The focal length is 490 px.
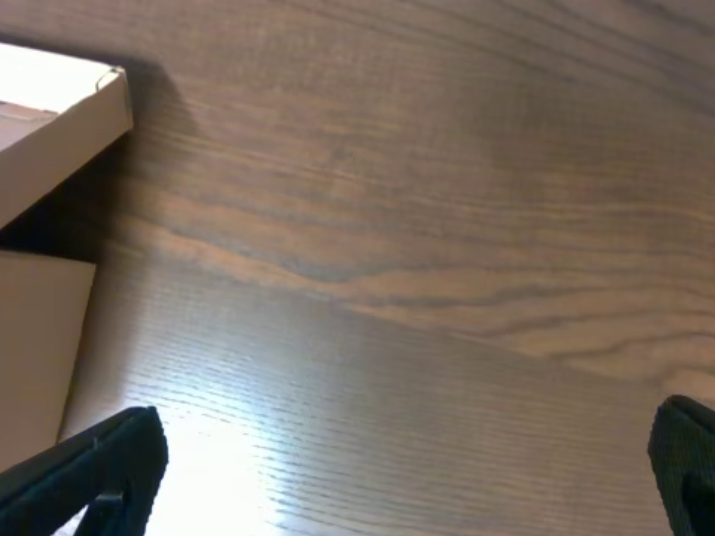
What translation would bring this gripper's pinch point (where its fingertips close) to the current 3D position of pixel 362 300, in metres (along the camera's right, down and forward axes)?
(-0.003, -0.013, 0.231)

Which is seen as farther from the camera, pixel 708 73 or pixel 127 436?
pixel 708 73

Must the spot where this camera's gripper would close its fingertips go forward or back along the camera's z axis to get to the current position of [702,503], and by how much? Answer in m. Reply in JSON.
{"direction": "back", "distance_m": 0.017}

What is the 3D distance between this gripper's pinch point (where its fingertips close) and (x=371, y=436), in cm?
23.9

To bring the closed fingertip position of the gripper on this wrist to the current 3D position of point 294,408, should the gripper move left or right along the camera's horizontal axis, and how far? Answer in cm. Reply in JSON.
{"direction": "left", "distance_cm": 4.9}

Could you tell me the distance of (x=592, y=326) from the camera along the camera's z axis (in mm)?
313

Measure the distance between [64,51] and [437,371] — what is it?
33.9 cm

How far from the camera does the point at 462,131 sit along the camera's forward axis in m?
0.327

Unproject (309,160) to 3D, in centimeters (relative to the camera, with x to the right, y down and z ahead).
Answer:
(-3.2, -7.4, 33.4)

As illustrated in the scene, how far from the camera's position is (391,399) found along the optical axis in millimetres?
321

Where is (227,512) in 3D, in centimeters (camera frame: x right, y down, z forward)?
(-8.5, 16.2, 32.6)

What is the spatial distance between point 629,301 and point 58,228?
0.391 metres

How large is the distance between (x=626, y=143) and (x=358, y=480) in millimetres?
292

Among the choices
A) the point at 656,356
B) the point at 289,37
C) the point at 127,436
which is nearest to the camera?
the point at 127,436

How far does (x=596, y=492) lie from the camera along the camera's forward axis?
307mm

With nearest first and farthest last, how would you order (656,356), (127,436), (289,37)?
(127,436) < (656,356) < (289,37)

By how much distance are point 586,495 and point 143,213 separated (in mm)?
352

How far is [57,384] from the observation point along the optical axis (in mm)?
326

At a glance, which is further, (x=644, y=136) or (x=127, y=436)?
(x=644, y=136)

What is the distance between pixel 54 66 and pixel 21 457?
24.7 cm

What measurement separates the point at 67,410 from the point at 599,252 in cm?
37.3

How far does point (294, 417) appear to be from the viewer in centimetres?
32.6

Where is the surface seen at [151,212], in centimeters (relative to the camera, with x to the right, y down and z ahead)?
(-14.0, -3.8, 34.0)

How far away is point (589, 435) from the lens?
309 mm

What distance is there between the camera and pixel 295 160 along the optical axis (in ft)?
1.097

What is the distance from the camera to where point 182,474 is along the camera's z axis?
32.9 centimetres
